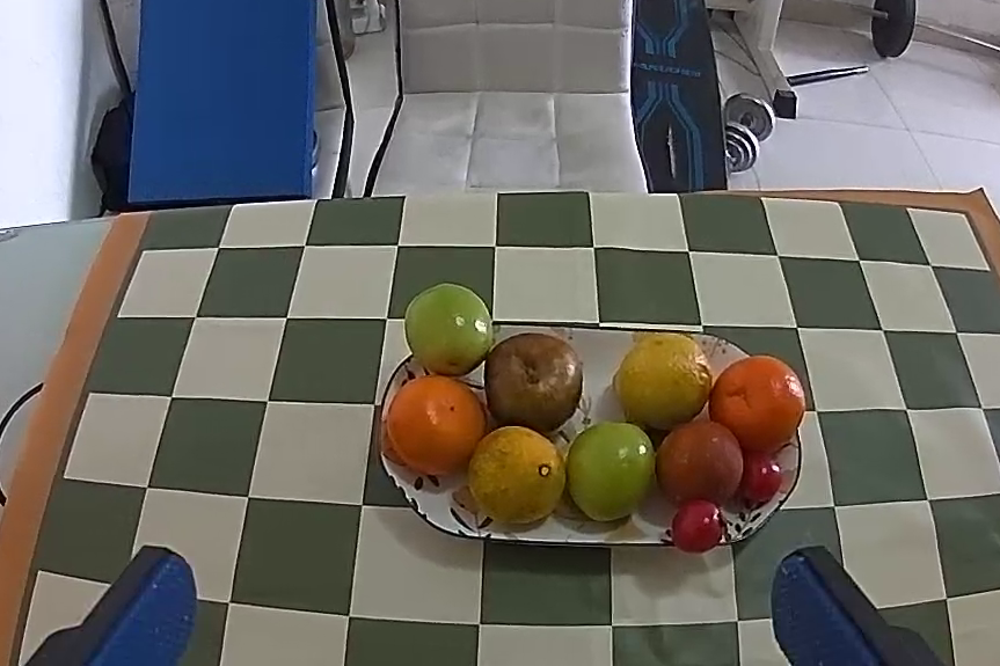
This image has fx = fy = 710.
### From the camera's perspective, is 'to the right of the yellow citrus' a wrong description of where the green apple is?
Yes

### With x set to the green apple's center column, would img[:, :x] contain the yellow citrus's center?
No

